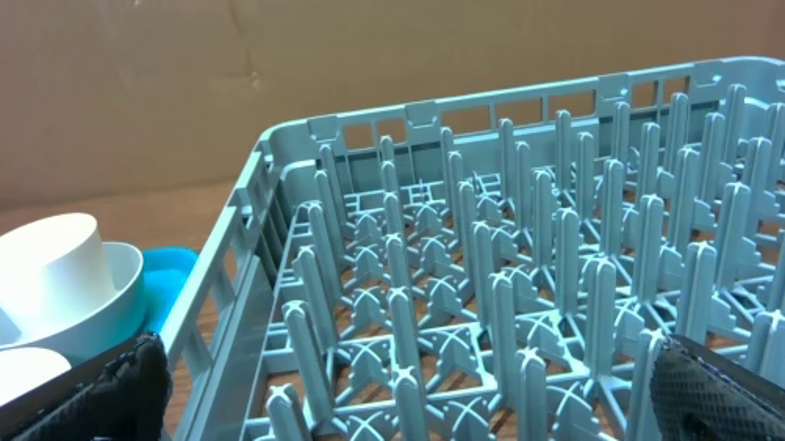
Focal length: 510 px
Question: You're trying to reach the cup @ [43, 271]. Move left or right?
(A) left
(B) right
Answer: (A)

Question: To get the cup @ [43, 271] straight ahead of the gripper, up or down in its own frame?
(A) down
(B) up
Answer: (A)

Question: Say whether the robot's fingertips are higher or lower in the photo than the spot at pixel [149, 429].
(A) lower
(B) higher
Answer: (B)

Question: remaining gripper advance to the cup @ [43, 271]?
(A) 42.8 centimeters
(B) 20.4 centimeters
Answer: (B)

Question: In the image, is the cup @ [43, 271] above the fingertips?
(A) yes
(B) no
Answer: (A)

